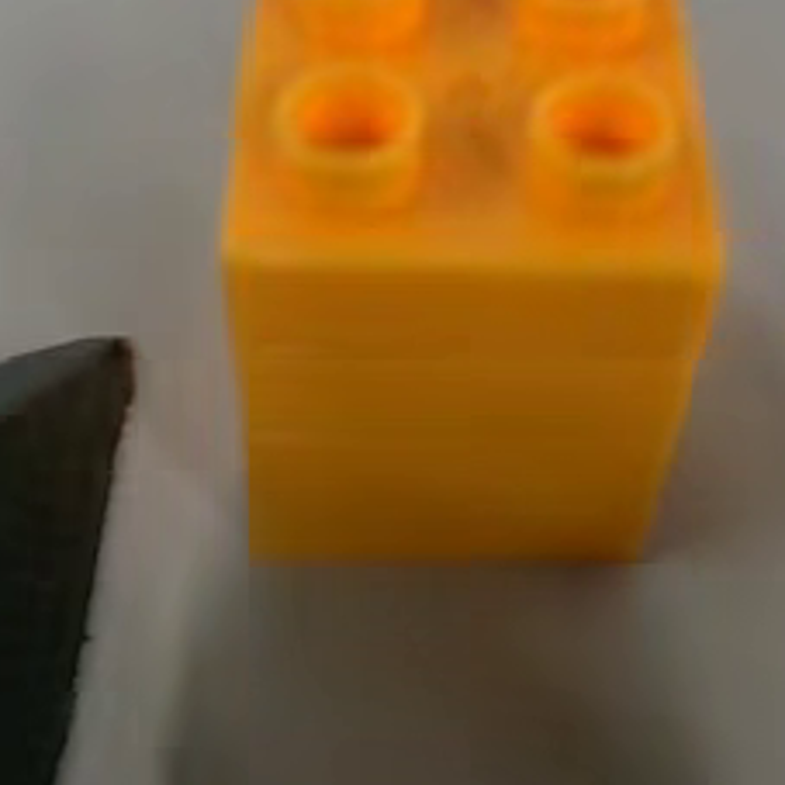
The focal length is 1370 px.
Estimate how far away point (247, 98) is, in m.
0.099
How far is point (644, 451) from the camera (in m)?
0.103
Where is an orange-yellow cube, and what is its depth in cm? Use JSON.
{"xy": [475, 254], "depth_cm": 9.0}
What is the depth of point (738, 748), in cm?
10.6
